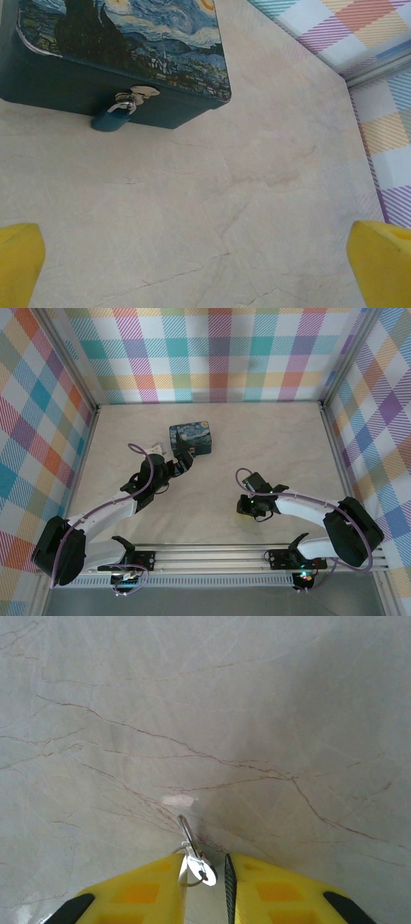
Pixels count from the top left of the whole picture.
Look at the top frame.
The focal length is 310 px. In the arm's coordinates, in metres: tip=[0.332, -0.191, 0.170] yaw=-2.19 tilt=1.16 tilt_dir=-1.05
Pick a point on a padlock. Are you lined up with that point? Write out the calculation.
Padlock: at (111, 116)
Where the gripper would land if lowered straight down: (28, 270)
Error right in the picture ≈ 0.025 m
Error up in the picture ≈ 0.109 m
Picture right, in the arm's axes = (cos(yaw), sin(yaw)) = (cos(-2.19), sin(-2.19)) = (-0.580, -0.814)
Picture up, in the arm's axes = (-sin(yaw), cos(yaw)) = (0.814, -0.580)
Move = error right · picture right + error up · picture up = 0.025 · (-0.580, -0.814) + 0.109 · (0.814, -0.580) = (0.074, -0.084) m
Target = tip + move = (0.332, -0.191) + (0.074, -0.084) = (0.406, -0.275) m
Distance to move = √(0.074² + (-0.084)²) = 0.112 m
Lined up (within 0.02 m)? 0.112 ≥ 0.02, so no
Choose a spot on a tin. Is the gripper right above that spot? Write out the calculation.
Tin: at (119, 22)
Where the gripper would land if lowered straight down: (28, 270)
Error right in the picture ≈ -0.004 m
Error up in the picture ≈ 0.151 m
Picture right, in the arm's axes = (cos(yaw), sin(yaw)) = (cos(-2.19), sin(-2.19)) = (-0.580, -0.814)
Picture up, in the arm's axes = (-sin(yaw), cos(yaw)) = (0.814, -0.580)
Move = error right · picture right + error up · picture up = -0.004 · (-0.580, -0.814) + 0.151 · (0.814, -0.580) = (0.125, -0.084) m
Target = tip + move = (0.332, -0.191) + (0.125, -0.084) = (0.457, -0.275) m
Distance to move = √(0.125² + (-0.084)²) = 0.151 m
Lined up (within 0.02 m)? 0.151 ≥ 0.02, so no
